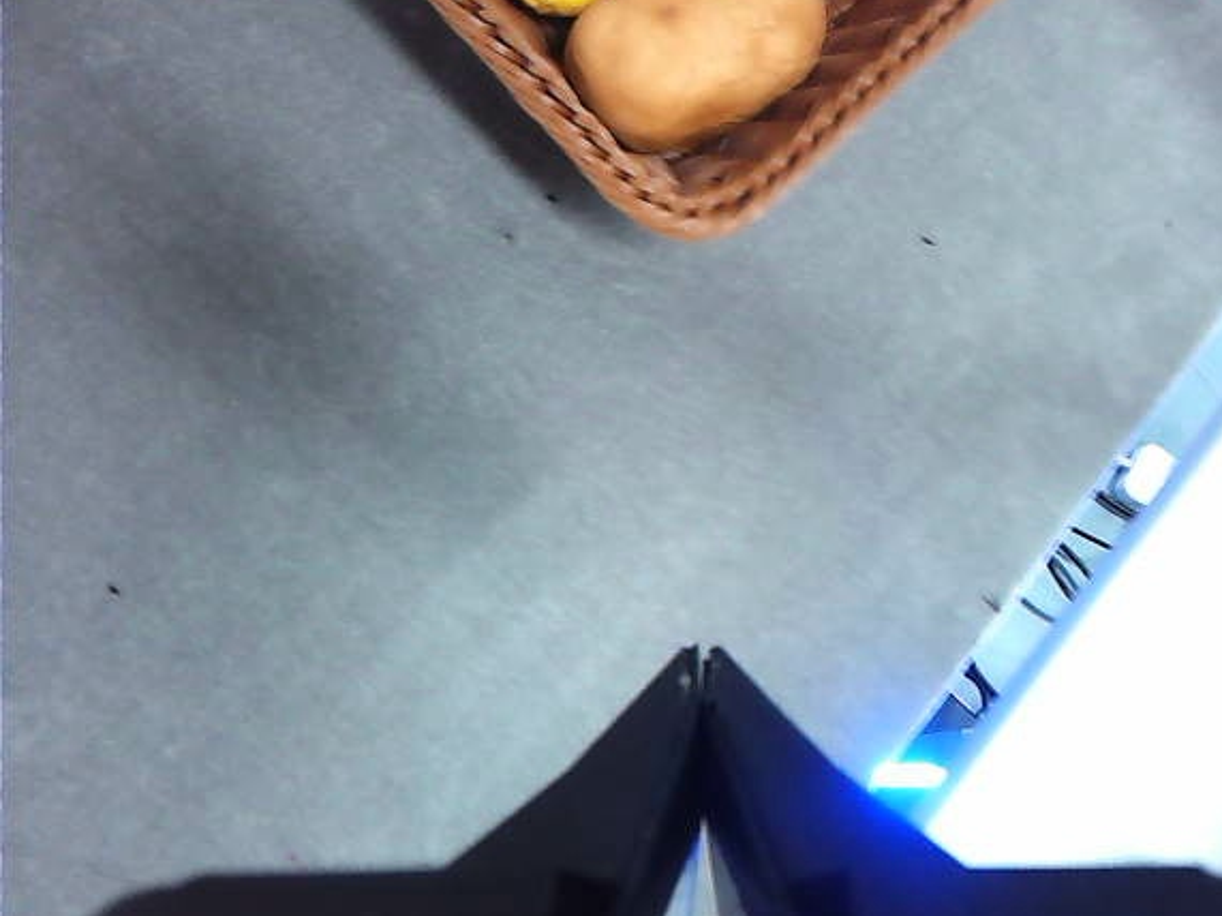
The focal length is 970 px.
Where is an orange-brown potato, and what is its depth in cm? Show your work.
Position in the image: (698, 52)
Opposite edges: (566, 62), (818, 62)
Span in pixels = 818 - 566 = 252 px
Real span ≈ 10.0 cm
Depth = focal length × real span / span in pixels = 970 × 10.0 / 252 = 38.5 cm
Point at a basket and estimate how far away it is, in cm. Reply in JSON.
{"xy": [728, 185], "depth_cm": 36.4}
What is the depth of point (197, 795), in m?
0.33
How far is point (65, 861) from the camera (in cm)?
31.8
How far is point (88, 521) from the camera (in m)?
0.34
